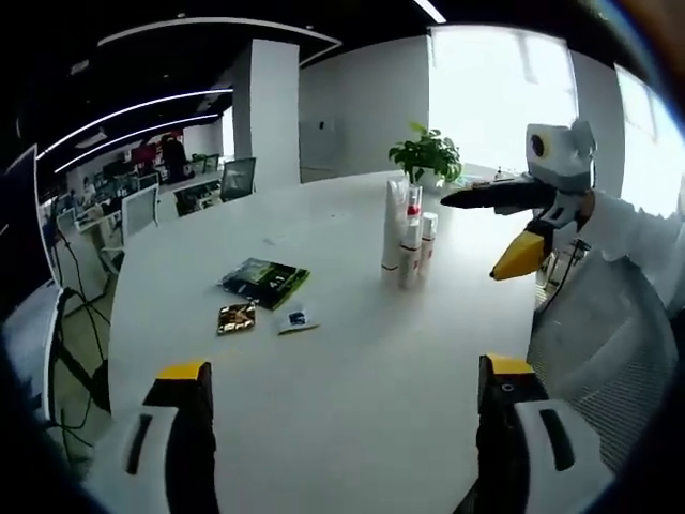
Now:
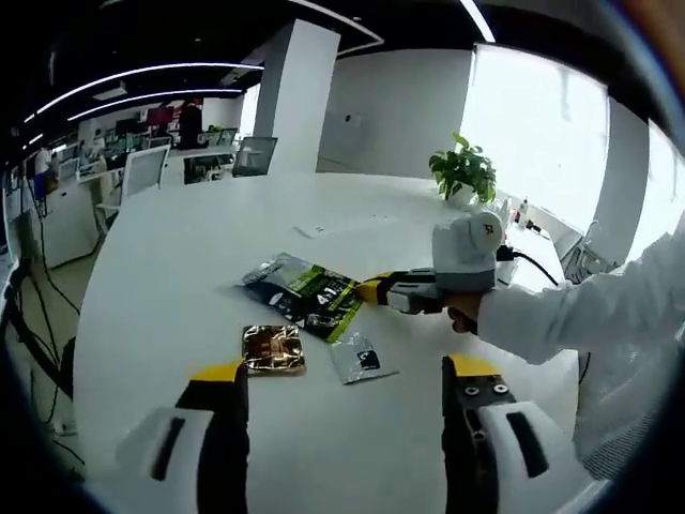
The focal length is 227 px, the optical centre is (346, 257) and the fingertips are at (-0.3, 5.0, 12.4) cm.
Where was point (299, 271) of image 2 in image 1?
[260, 268]
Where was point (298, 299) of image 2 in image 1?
[257, 287]
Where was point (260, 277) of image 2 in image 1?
[233, 277]
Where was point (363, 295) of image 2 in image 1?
[304, 276]
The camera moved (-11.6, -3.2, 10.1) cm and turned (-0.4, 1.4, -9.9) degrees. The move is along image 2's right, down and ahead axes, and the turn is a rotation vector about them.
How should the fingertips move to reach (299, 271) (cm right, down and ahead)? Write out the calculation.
In image 1: (260, 268)
Lens distortion: too large to triangulate
Depth ≈ 33.0 cm
Right of the camera ≈ -7.1 cm
Down from the camera ≈ 2.1 cm
From the fingertips = (right, down, depth) - fingertips = (-7.1, 2.1, 33.0) - (-0.3, 5.0, 12.4) = (-6.8, -2.9, 20.6) cm
Would the fingertips close on that exact spot? no
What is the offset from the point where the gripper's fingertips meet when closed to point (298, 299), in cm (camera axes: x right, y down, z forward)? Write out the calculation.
In image 1: (257, 287)
Lens distortion: too large to triangulate
Depth ≈ 27.7 cm
Right of the camera ≈ -6.0 cm
Down from the camera ≈ 5.3 cm
From the fingertips = (right, down, depth) - fingertips = (-6.0, 5.3, 27.7) - (-0.3, 5.0, 12.4) = (-5.7, 0.3, 15.3) cm
Would the fingertips close on that exact spot? no
